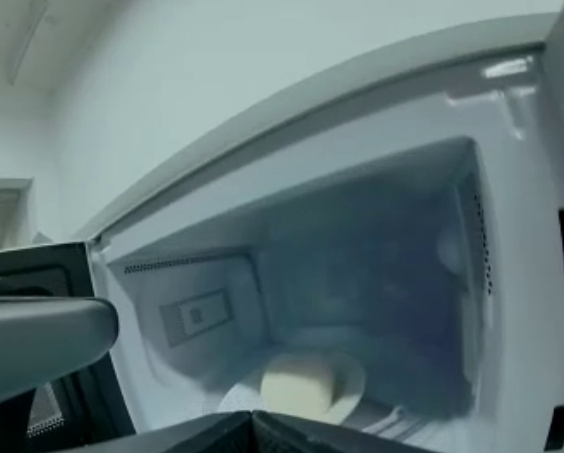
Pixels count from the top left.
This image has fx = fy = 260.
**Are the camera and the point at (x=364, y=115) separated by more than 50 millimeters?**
Yes

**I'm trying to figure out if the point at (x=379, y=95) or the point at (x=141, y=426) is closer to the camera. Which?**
The point at (x=379, y=95)

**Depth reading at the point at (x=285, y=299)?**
Roughly 416 millimeters

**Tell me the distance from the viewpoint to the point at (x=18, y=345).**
Roughly 53 millimeters

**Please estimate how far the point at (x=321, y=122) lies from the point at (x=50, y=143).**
Roughly 2824 millimeters

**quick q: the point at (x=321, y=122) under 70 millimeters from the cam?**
No

